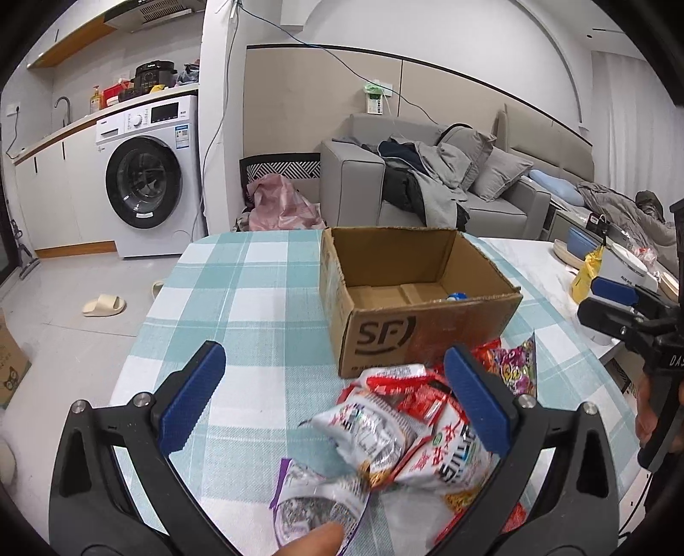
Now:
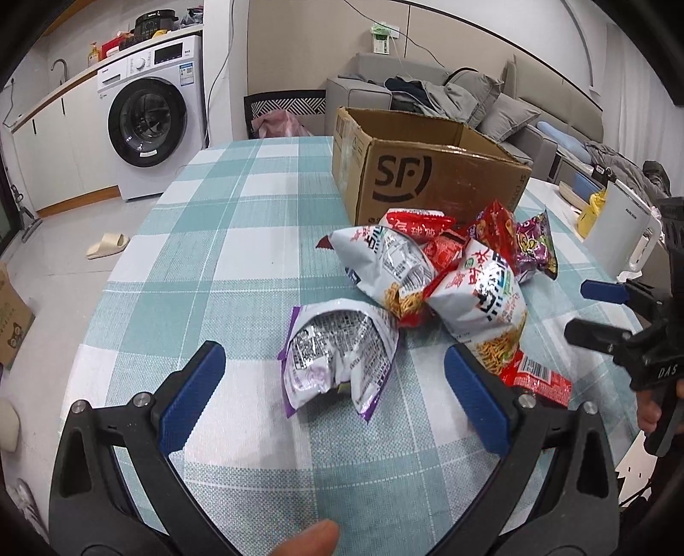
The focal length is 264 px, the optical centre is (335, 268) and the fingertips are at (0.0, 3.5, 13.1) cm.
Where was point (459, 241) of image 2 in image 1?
[439, 388]
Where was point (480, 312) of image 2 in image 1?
[441, 482]
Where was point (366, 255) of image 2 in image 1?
[343, 435]
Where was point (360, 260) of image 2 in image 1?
[338, 437]
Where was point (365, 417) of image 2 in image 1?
out of view
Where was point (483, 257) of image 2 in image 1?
[451, 434]
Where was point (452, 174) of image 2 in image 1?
[436, 324]
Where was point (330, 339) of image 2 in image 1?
[310, 507]
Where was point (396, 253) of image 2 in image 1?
[369, 437]
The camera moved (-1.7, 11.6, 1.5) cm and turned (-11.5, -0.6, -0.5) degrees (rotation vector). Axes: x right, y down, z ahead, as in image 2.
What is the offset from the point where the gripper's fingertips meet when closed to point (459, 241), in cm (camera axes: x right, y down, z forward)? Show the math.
Match in image 1: (439, 388)
Lens distortion: too large to triangulate
Depth: about 27.8 cm
Right of the camera: about 14.3 cm
Down from the camera: about -3.0 cm
Offset = (right, down, depth) - fingertips = (14.3, -3.0, 27.8) - (0.0, 3.5, 13.1) = (14.3, -6.5, 14.7) cm
Would the fingertips close on that exact spot? no
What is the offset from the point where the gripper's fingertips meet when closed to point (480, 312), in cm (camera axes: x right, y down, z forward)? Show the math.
Match in image 1: (441, 482)
Lens distortion: too large to triangulate
Depth: about 17.1 cm
Right of the camera: about 10.7 cm
Down from the camera: about 3.2 cm
Offset = (right, down, depth) - fingertips = (10.7, 3.2, 17.1) - (0.0, 3.5, 13.1) = (10.7, -0.3, 4.0) cm
Would the fingertips close on that exact spot? no
